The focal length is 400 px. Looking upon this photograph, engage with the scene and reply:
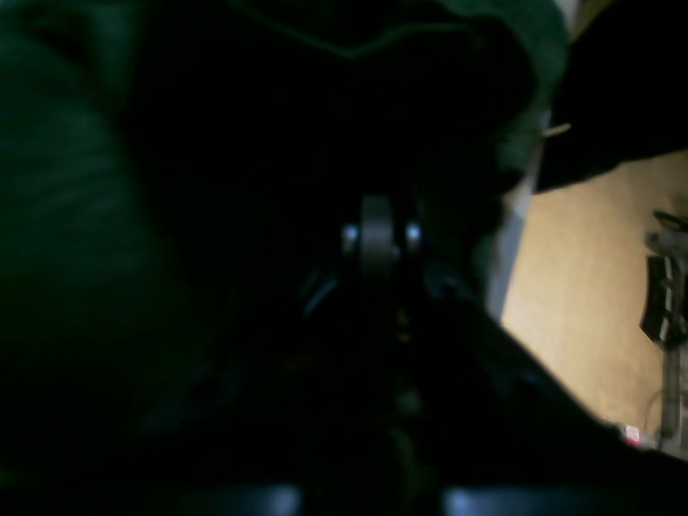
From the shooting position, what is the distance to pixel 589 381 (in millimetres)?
1422

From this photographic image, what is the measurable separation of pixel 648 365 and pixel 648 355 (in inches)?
1.74

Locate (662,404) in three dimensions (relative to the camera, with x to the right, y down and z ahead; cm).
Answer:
(136.5, 63.0, 158.4)

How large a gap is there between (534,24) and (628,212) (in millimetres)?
1969

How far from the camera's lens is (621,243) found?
1.663 m

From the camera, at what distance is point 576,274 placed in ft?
4.892

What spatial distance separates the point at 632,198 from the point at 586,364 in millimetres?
866

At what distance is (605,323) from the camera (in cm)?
152.0

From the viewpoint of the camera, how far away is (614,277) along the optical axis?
1601 millimetres

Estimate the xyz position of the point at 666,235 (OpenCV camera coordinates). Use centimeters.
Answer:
(155.2, -10.7, 179.0)

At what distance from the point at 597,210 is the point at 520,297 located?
0.650 m

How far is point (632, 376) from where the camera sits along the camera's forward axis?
1.532 meters

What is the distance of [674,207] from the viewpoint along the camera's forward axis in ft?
6.273

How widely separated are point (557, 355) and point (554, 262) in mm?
342

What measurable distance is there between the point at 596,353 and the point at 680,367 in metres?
0.495

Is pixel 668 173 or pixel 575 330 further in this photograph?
pixel 668 173

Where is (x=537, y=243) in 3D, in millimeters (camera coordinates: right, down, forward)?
(713, -51, 1417)

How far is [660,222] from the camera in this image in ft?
6.000

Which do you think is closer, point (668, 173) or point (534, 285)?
point (534, 285)

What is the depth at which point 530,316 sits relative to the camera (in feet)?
4.406
